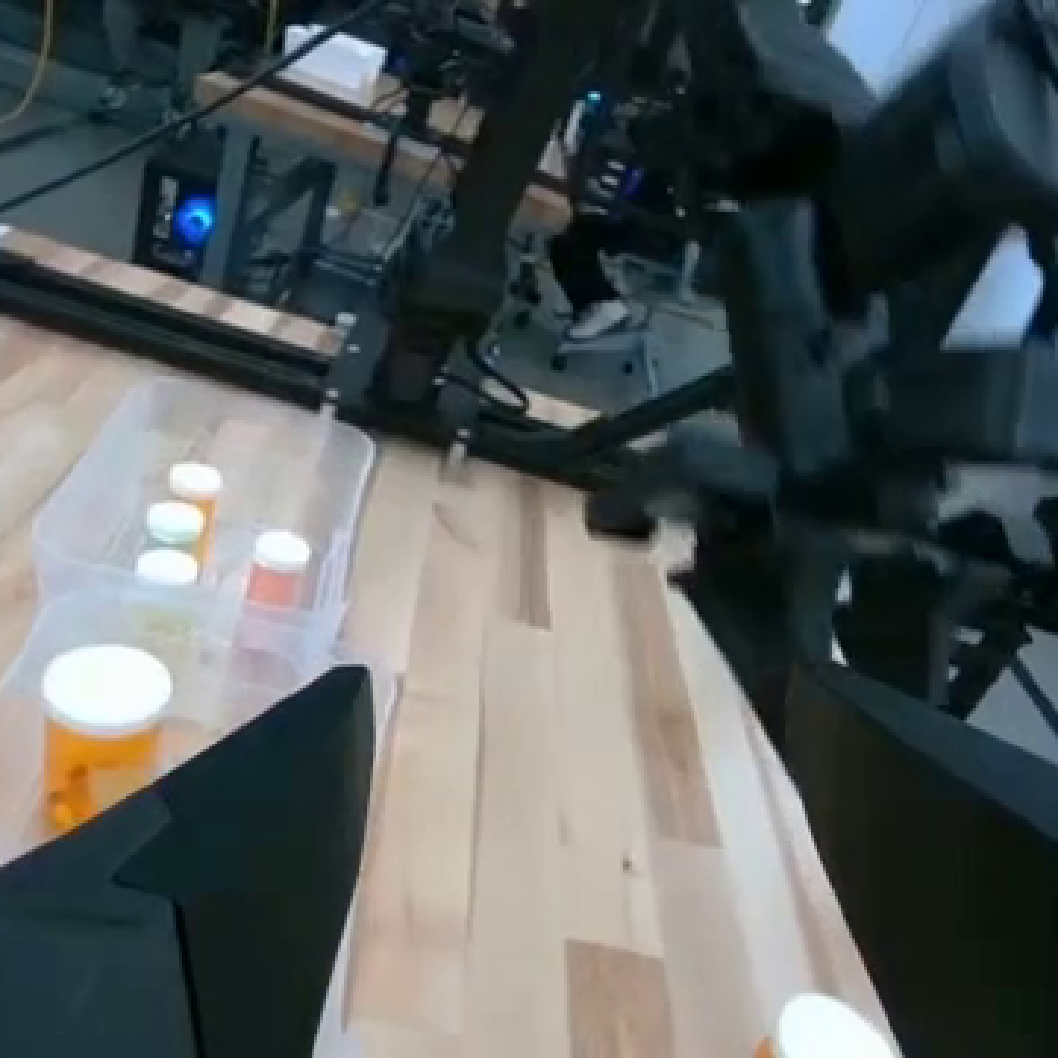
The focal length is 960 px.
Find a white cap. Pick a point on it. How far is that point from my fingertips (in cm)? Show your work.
Where the fingertips would meet: at (576, 704), depth ≈ 11.0 cm
White cap: at (104, 680), depth ≈ 35.5 cm
Ahead = object depth - fingertip depth = 35.5 - 11.0 = 24.5 cm
Right of the fingertips ≈ -15.4 cm
Down from the fingertips ≈ 3.4 cm
Straight-line distance = √(ahead² + right² + down²) = √(24.5² + (-15.4)² + 3.4²) = 29.1 cm
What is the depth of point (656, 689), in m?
0.603
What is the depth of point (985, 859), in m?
0.069
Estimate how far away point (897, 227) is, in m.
0.305
